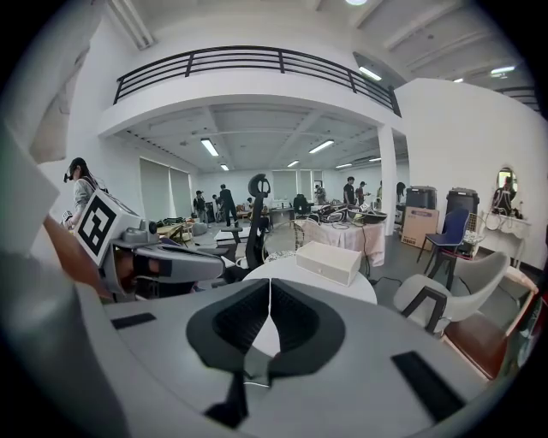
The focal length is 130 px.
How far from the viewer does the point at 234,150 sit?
4058 millimetres

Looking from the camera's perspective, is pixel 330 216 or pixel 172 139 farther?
pixel 172 139

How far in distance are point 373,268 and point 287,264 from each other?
1.510 m

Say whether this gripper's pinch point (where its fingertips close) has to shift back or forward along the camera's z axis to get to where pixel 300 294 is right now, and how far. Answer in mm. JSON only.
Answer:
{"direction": "back", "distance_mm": 30}

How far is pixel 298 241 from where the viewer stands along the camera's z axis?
7.028ft

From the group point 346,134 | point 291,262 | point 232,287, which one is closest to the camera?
point 232,287

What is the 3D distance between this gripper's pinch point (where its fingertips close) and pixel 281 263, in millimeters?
541

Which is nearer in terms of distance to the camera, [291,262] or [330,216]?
[291,262]

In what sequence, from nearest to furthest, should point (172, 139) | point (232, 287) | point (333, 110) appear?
1. point (232, 287)
2. point (333, 110)
3. point (172, 139)

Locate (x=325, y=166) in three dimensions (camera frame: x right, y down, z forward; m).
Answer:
(2.203, -2.147, 4.992)

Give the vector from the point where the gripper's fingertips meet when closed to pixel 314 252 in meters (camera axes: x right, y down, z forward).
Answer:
(0.188, 0.103, 0.434)

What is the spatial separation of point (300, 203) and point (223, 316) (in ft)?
16.333

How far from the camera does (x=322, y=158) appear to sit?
16.113ft

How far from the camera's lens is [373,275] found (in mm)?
1245

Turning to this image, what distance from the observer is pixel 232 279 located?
0.900 meters

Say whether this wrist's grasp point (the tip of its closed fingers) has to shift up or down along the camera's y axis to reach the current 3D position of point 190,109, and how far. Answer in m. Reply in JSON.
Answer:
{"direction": "up", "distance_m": 1.921}

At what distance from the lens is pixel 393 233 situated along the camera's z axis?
2.267m

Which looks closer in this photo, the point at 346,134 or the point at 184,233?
the point at 346,134

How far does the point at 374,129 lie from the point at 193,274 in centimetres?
420.2

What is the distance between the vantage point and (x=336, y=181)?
5.227m

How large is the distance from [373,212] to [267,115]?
8.403ft

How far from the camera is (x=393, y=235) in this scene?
2.184 metres

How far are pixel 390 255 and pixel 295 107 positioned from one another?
9.897ft

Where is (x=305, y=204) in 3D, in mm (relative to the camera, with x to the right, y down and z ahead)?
(1231, -483, 4875)

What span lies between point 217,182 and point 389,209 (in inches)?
223.46

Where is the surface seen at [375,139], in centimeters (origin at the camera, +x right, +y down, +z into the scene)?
(318.3, -242.2, 303.5)

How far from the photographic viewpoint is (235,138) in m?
3.152
